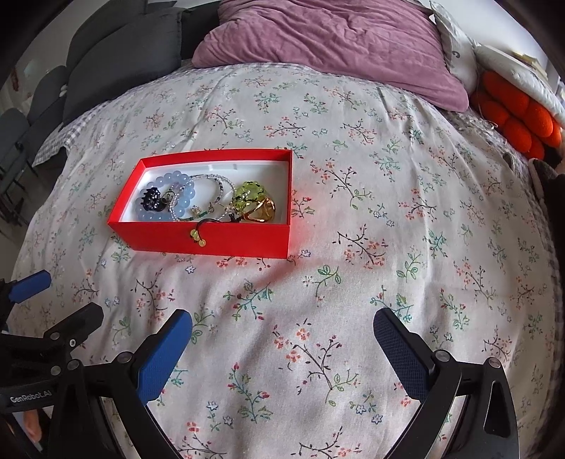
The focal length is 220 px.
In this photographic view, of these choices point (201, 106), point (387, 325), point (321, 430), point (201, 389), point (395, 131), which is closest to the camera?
point (387, 325)

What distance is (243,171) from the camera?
21.0 centimetres

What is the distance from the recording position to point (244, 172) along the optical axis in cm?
20.9

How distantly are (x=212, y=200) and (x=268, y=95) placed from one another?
23.9 cm

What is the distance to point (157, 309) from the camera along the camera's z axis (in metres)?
0.175

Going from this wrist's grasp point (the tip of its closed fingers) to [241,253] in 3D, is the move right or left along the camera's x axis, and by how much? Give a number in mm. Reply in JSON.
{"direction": "left", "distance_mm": 40}

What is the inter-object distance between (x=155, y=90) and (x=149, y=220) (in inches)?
17.15

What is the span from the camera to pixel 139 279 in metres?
0.188

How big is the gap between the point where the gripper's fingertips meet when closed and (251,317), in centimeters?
5.7

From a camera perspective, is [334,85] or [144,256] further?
[334,85]

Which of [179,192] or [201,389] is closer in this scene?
[201,389]

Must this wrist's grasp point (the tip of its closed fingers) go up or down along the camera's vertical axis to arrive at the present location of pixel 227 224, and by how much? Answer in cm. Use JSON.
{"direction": "up", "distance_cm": 5.4}

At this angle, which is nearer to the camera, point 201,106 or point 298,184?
point 298,184

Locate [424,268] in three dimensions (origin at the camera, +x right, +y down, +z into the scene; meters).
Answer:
(0.148, 0.021, 0.193)

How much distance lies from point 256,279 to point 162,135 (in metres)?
0.315

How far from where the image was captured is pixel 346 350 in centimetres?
16.0

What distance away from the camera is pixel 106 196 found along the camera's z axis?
23.8cm

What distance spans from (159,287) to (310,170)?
0.215 m

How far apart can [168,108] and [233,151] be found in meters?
0.263

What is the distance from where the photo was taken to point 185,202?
18.6 centimetres

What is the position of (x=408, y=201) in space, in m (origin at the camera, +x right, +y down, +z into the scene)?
(0.153, -0.058, 0.232)

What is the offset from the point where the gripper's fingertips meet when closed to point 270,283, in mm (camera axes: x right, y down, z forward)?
(-13, -6, 59)

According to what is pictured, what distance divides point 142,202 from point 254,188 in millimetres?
111

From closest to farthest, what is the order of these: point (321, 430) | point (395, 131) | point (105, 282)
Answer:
1. point (321, 430)
2. point (105, 282)
3. point (395, 131)

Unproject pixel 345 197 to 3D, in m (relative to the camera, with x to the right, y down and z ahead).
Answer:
(0.070, -0.058, 0.235)

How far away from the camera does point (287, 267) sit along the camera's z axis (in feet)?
0.645

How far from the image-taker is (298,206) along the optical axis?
232 millimetres
